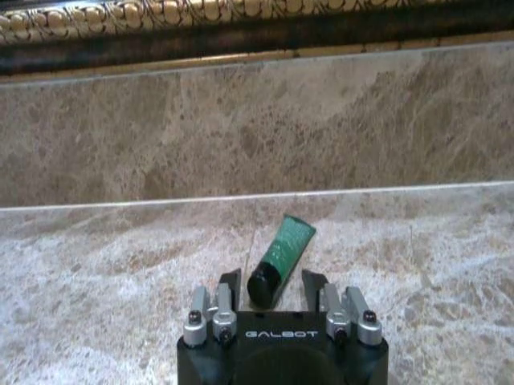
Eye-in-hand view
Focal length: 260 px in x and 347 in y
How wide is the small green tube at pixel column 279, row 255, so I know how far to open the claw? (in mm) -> 29 mm
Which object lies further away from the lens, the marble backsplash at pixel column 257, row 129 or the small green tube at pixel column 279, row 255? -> the marble backsplash
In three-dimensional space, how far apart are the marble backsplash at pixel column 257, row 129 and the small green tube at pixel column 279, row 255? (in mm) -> 122 mm
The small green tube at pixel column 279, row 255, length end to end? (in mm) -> 91 mm
